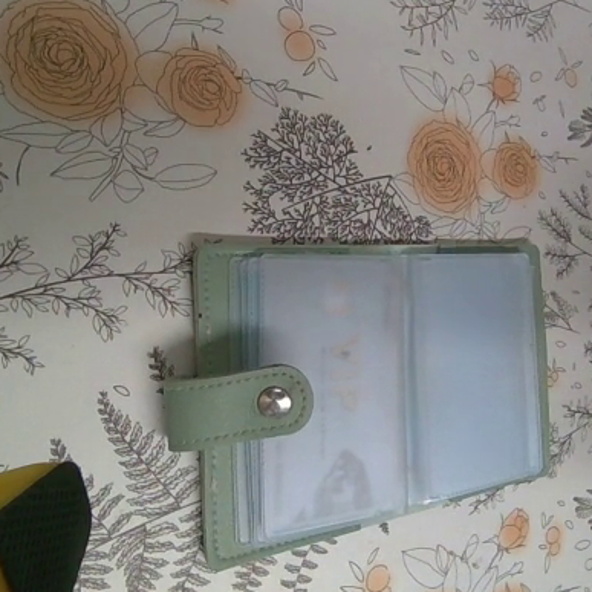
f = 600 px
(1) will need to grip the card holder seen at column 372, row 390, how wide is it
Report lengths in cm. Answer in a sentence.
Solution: The card holder seen at column 372, row 390 measures 10.1 centimetres across.
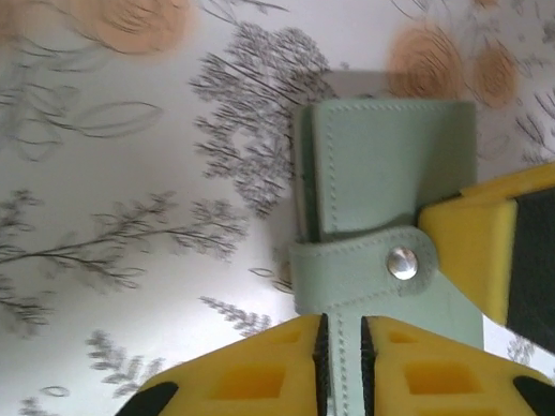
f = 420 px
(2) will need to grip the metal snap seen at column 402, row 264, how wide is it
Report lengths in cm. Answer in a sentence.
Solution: The metal snap seen at column 402, row 264 measures 1.1 centimetres across.
